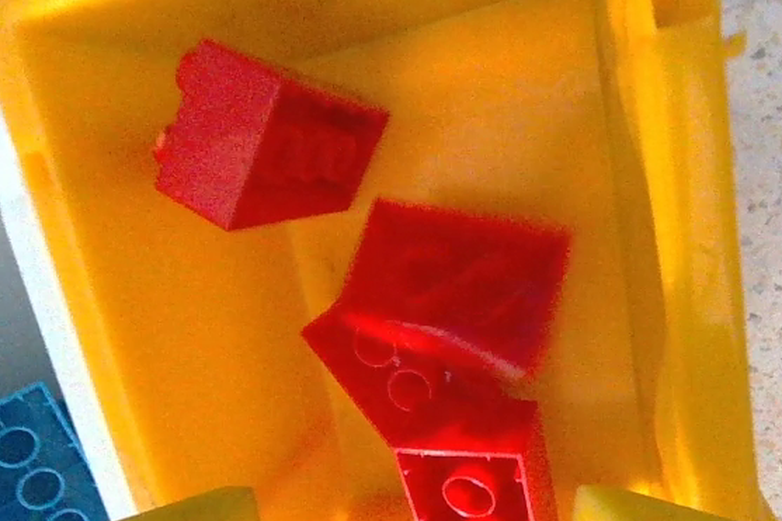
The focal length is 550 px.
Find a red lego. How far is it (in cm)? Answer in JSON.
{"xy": [261, 148], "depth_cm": 10.7}
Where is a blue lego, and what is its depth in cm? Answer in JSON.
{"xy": [21, 465], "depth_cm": 17.9}
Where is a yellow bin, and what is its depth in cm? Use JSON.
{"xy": [552, 93], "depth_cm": 14.3}
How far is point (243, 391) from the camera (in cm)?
14.8
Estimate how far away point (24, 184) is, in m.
0.106
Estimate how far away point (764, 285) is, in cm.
14.3
